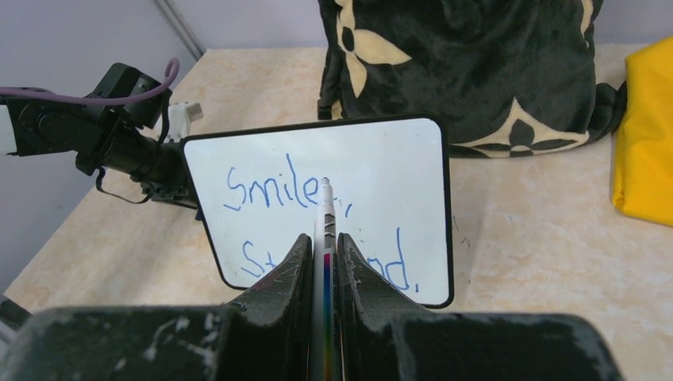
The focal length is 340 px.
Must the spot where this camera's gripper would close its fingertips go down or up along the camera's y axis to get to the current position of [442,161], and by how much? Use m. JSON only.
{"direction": "up", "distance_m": 0.048}

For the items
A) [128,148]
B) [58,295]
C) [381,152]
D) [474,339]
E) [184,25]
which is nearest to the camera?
[474,339]

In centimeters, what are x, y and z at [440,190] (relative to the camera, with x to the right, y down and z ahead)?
(9.5, -0.3, 31.6)

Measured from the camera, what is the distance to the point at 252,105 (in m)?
0.721

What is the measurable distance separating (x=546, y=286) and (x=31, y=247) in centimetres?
91.2

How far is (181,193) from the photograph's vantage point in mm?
504

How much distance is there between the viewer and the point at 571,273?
0.376 metres

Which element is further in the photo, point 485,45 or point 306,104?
point 306,104

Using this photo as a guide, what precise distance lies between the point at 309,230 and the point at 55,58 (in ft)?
2.236

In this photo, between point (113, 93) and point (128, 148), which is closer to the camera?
point (113, 93)

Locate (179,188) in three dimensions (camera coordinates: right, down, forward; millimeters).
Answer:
(-230, -6, 501)

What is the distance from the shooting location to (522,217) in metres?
0.426

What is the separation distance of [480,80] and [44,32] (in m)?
0.797

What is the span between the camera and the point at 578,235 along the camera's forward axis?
394 mm

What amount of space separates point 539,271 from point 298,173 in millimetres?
293

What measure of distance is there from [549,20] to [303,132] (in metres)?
0.280

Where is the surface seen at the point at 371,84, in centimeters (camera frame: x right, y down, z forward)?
(4.6, -14.4, 45.6)

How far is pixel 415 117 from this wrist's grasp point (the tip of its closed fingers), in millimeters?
187

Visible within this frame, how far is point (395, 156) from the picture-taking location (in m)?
0.317

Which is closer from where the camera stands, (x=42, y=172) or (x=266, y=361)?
(x=266, y=361)

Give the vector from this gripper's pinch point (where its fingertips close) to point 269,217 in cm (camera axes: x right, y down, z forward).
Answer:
(-7.3, 0.7, 24.5)

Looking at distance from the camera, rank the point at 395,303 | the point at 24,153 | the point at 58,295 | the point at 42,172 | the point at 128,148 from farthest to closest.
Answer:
1. the point at 42,172
2. the point at 58,295
3. the point at 128,148
4. the point at 24,153
5. the point at 395,303

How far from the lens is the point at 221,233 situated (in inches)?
16.93

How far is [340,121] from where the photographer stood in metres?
0.323

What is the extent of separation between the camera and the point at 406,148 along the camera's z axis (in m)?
0.311

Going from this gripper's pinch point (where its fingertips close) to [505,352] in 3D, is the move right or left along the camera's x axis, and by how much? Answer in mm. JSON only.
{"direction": "right", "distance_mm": 19}

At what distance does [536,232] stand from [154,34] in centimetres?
92.6
